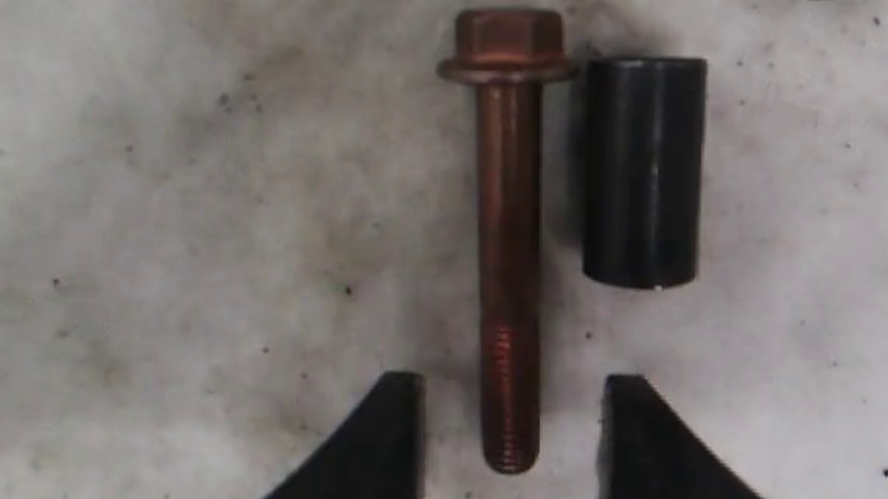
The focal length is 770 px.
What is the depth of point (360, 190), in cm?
11.9
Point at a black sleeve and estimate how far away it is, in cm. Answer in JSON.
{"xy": [646, 173], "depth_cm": 11.2}
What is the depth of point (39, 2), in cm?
10.4
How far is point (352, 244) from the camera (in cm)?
12.0
